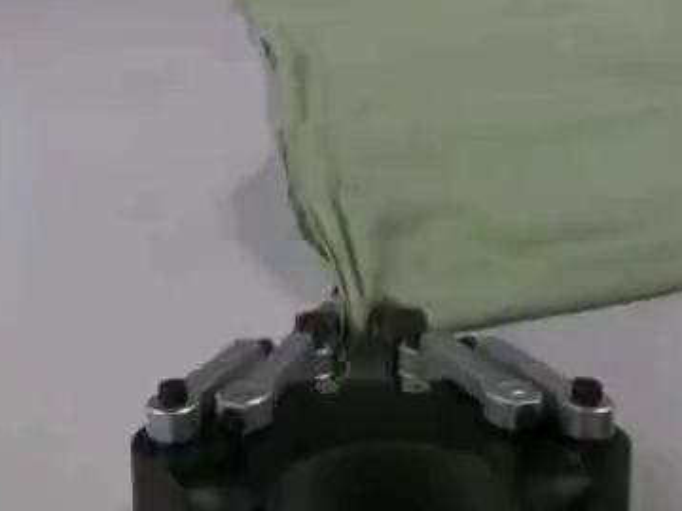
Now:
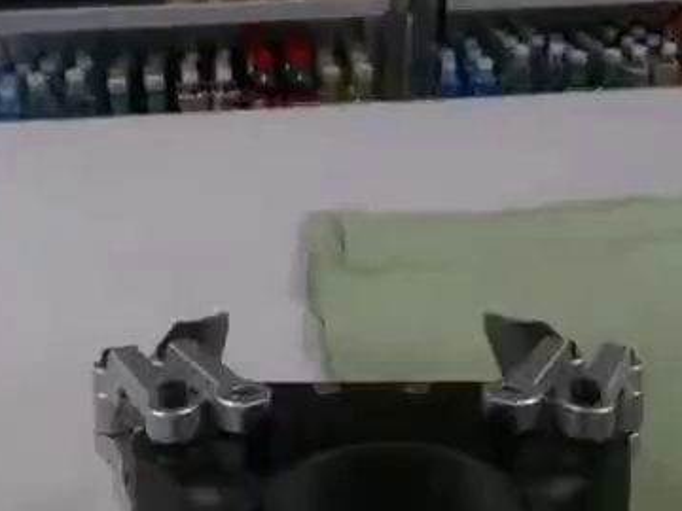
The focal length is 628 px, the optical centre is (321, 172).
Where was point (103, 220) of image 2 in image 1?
[67, 60]
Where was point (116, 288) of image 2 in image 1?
[83, 105]
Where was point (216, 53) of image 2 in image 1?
out of view
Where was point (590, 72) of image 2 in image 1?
out of view
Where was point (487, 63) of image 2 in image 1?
out of view
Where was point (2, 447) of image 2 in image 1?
out of view
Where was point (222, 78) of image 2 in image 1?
out of view
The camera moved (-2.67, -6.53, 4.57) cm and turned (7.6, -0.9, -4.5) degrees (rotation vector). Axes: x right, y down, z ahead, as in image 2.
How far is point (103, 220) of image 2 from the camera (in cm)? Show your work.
Same point in image 1: (67, 60)
Lens distortion: small
Corrected for the turn = (67, 60) rotated by (-7.6, 0.9, 4.5) degrees = (89, 126)
Parallax in y = 126 - 220 = -94 px
Pixels from centre = 126 - 172 = -46 px
Depth = (focal length × move down - pixels from centre × move ahead) / parallax = (628 × (-6.53) - (-46) × 4.57) / (-94) = (-4100.84 - (-210.22)) / (-94) = -3890.62 / (-94) = 41.4 cm
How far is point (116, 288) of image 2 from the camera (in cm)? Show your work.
Same point in image 1: (83, 105)
Lens distortion: small
Corrected for the turn = (83, 105) rotated by (-7.6, 0.9, 4.5) degrees = (99, 171)
Parallax in y = 171 - 288 = -117 px
Pixels from centre = 171 - 172 = -1 px
Depth = (focal length × move down - pixels from centre × move ahead) / parallax = (628 × (-6.53) - (-1) × 4.57) / (-117) = (-4100.84 - (-4.57)) / (-117) = -4096.27 / (-117) = 35.0 cm
